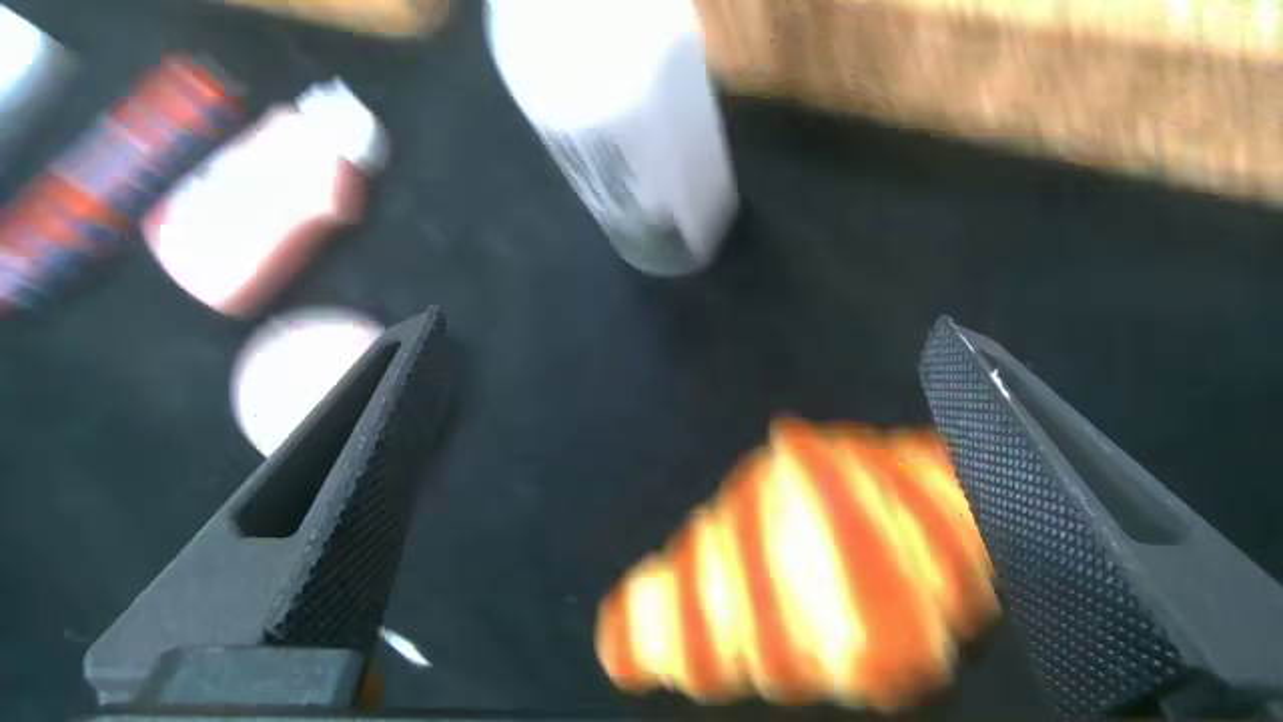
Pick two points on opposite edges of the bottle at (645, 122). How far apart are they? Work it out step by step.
True span ≈ 5.6 cm
Endpoints: (547, 146), (717, 106)
Span in pixels = √((717 − 547)² + (146 − 106)²) = 175 px
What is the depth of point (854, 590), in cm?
17.9
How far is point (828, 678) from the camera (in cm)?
18.8
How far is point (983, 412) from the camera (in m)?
0.103
